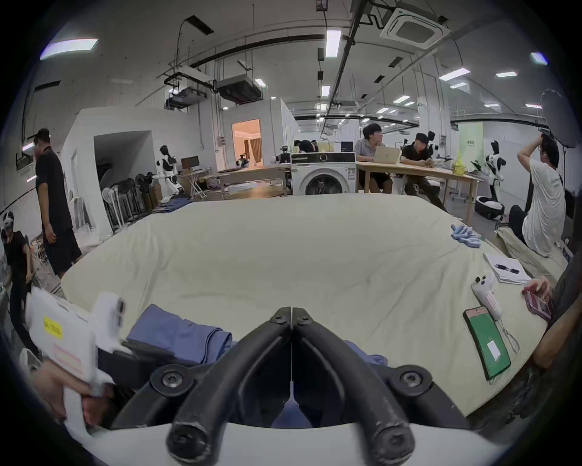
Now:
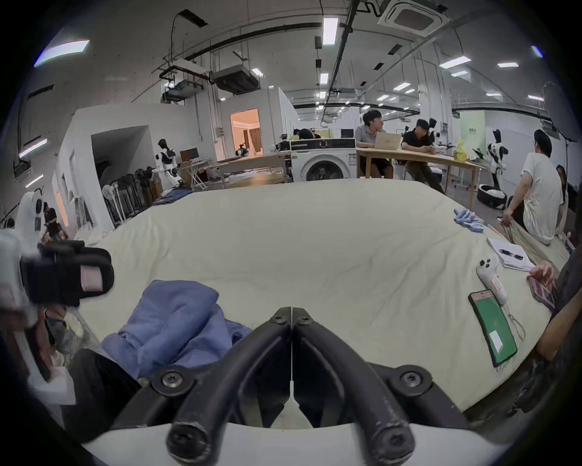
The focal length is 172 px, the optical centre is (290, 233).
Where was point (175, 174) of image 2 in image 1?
[175, 181]
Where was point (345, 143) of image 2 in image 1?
[345, 157]
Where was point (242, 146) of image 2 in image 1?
[242, 157]
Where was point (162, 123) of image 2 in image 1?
[164, 129]
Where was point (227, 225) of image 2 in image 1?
[227, 237]
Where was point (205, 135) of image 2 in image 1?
[207, 143]
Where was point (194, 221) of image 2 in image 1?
[195, 232]
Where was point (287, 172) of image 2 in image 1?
[286, 184]
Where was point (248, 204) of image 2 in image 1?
[248, 216]
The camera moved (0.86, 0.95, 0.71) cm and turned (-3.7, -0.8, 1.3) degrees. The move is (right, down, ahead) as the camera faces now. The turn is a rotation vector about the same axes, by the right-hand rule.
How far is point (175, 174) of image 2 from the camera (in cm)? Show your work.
Match in image 1: (175, 181)
Lens distortion: too large to triangulate
Estimated depth ≈ 322.6 cm
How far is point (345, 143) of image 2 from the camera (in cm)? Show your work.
Match in image 1: (345, 157)
Lens distortion: too large to triangulate
Estimated depth ≈ 131.4 cm
